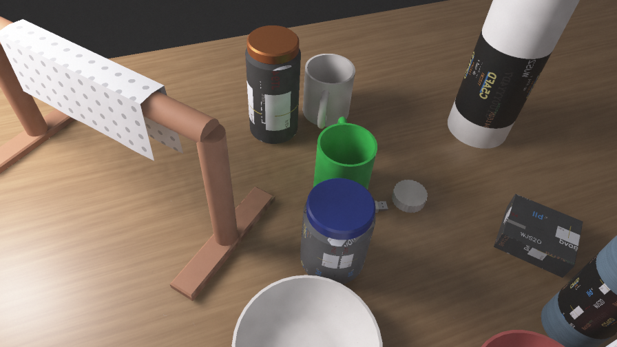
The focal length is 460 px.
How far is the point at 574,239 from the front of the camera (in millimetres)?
539

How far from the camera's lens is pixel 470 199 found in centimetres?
60.7

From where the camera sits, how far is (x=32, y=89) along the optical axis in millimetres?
505

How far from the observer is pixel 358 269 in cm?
50.6

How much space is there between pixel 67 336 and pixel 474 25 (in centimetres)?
82.3

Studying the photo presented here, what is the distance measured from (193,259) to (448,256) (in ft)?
0.97

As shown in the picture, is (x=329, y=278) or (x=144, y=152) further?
(x=329, y=278)

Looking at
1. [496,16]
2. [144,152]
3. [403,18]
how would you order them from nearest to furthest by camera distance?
[144,152] → [496,16] → [403,18]

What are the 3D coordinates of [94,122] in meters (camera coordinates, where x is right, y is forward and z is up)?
(-0.220, 0.478, 0.052)

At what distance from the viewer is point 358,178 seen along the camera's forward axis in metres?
0.55

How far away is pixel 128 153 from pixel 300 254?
0.926 feet

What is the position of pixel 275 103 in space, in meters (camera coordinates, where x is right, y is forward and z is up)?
(-0.042, 0.589, 0.089)

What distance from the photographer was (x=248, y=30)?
2.08 m

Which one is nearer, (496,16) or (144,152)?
(144,152)

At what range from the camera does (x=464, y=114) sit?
2.124 feet

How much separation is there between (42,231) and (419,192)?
457 millimetres

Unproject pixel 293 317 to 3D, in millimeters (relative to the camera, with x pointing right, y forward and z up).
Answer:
(-16, 487, -151)

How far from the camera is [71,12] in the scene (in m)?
2.10

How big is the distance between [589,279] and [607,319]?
40mm

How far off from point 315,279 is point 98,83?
28.4 cm

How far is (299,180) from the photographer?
614 millimetres

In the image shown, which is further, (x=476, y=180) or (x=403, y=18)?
(x=403, y=18)

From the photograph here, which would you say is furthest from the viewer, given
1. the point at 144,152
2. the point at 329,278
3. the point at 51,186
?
the point at 51,186
